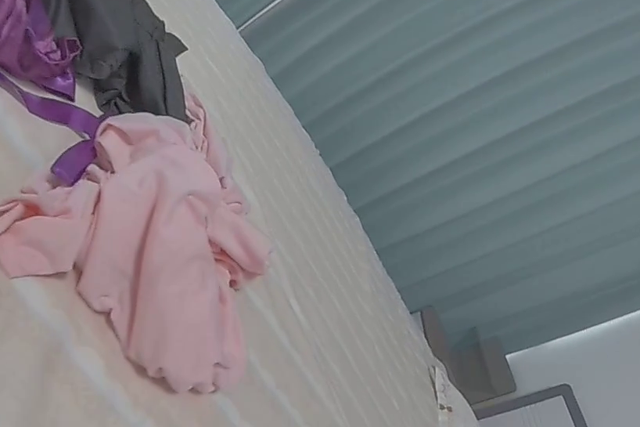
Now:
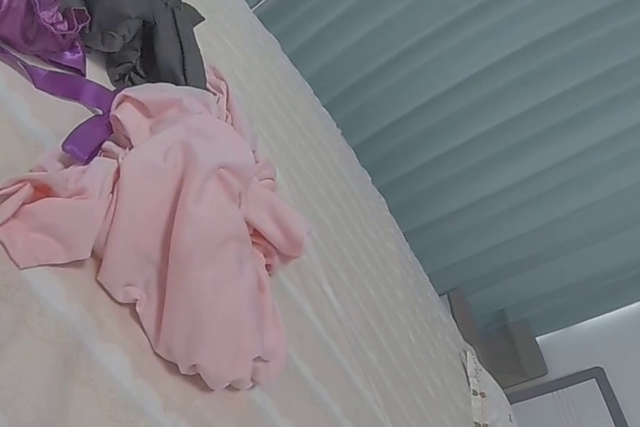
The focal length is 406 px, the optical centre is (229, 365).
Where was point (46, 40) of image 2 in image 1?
[40, 67]
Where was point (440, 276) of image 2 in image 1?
[413, 294]
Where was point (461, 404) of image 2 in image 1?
[427, 417]
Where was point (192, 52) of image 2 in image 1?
[173, 81]
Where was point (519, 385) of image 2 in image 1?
[487, 401]
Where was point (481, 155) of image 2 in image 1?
[456, 178]
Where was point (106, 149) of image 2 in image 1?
[89, 172]
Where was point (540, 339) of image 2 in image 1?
[510, 357]
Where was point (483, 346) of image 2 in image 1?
[453, 363]
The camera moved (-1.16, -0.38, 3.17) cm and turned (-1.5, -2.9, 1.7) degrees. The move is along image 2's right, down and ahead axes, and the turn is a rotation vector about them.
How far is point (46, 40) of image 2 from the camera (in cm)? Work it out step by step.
In image 1: (40, 67)
Lens distortion: too large to triangulate
Depth by eye ≈ 24.1 cm
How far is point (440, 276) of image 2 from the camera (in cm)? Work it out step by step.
In image 1: (413, 294)
Lens distortion: too large to triangulate
Depth by eye ≈ 150.5 cm
